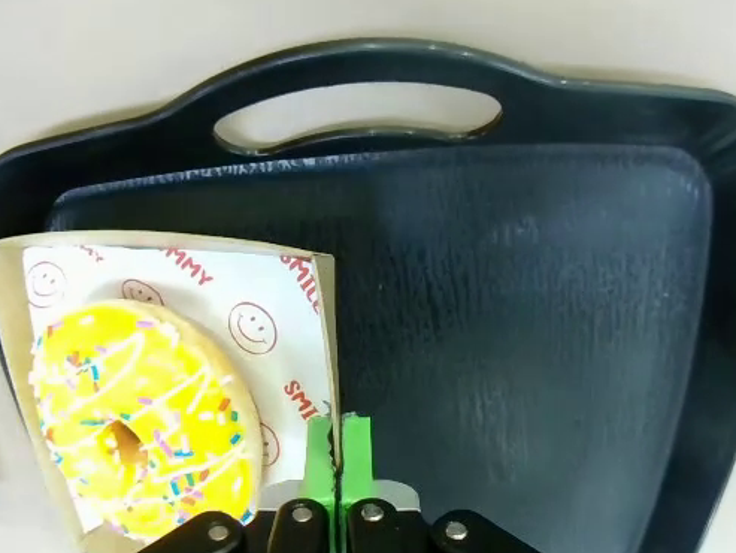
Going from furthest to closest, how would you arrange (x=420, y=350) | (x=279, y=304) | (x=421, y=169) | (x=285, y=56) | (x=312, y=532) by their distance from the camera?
(x=420, y=350)
(x=421, y=169)
(x=279, y=304)
(x=285, y=56)
(x=312, y=532)

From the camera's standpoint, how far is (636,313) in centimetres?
18.2

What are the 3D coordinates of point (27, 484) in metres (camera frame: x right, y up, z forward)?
(-0.184, -0.112, 0.237)

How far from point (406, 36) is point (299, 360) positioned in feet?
0.342

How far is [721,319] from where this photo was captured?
0.568ft

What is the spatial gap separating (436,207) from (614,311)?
0.076 meters

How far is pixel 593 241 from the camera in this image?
0.571ft

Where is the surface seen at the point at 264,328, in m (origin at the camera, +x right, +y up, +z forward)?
(-0.029, -0.014, 0.150)

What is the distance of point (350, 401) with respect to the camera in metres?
0.197

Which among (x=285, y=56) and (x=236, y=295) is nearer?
(x=285, y=56)

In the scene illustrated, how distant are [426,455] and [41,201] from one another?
0.579 feet

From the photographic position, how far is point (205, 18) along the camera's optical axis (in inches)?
6.24

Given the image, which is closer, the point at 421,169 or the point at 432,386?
the point at 421,169

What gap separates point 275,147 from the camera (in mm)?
166

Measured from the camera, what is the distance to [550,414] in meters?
0.197

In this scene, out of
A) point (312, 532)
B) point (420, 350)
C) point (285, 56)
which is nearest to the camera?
point (312, 532)

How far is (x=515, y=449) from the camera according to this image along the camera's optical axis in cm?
20.3

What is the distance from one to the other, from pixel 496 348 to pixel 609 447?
7.2 centimetres

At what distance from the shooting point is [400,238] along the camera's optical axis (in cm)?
17.7

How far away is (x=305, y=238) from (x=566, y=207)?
0.287 ft

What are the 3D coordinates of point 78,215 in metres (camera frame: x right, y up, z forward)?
(-0.106, 0.023, 0.179)

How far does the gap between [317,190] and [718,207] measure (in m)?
0.143

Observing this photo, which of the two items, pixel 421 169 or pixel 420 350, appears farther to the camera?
pixel 420 350
